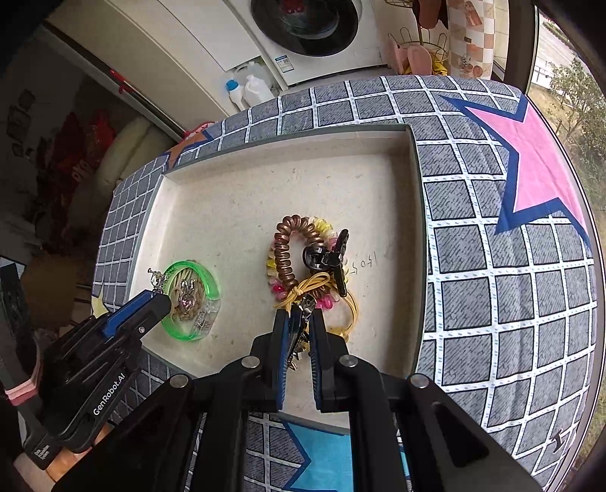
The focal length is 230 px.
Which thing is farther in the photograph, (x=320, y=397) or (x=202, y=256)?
(x=202, y=256)

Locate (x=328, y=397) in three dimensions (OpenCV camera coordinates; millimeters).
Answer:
(10, 43, 62)

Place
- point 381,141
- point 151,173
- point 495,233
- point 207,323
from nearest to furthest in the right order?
point 495,233
point 381,141
point 207,323
point 151,173

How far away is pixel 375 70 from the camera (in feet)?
2.927

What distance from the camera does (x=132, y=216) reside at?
1.080 feet

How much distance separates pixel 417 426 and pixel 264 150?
0.223 meters

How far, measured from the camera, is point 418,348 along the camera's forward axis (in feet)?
0.342

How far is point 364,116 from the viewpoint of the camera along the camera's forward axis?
19.3 centimetres

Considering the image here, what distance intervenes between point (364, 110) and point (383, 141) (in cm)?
6.7

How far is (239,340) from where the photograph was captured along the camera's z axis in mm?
181

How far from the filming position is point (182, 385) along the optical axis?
0.061 metres

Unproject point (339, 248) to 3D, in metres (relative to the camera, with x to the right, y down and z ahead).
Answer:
(0.027, -0.006, 0.142)

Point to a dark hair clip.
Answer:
(297, 340)

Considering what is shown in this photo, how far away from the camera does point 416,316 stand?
121mm

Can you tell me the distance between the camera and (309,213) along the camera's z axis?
0.185 meters

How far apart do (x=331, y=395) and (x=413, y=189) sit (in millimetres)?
147

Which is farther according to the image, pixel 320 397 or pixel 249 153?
pixel 249 153

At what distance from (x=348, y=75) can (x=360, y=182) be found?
1228 mm

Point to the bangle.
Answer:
(204, 302)
